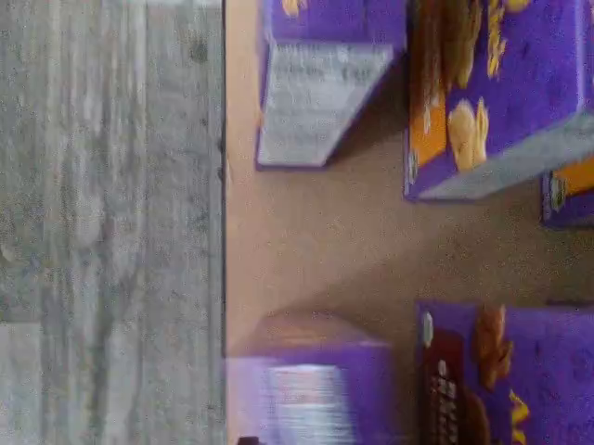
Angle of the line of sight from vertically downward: 7 degrees
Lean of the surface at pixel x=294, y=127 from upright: 1 degree
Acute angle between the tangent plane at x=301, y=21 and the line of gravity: 84 degrees
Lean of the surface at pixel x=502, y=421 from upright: 1 degree
